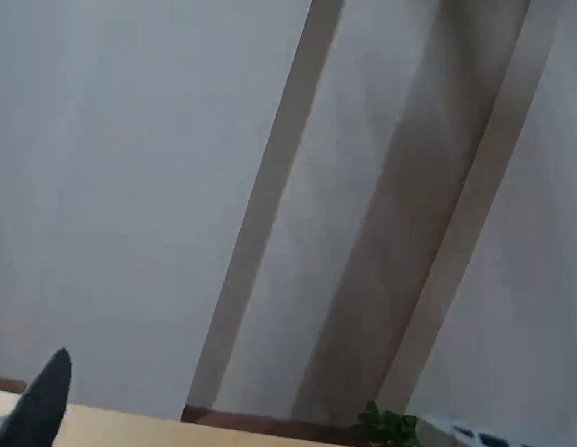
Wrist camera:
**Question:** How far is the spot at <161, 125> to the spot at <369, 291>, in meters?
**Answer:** approximately 0.98 meters

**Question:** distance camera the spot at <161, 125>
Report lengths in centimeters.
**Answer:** approximately 142 centimeters

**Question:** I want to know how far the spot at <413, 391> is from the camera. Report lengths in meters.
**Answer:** approximately 1.91 meters

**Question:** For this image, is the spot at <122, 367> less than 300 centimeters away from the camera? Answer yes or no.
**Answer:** yes

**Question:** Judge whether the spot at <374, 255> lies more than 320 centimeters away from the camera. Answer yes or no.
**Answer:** no

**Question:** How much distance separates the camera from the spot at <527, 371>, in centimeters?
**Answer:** approximately 206 centimeters

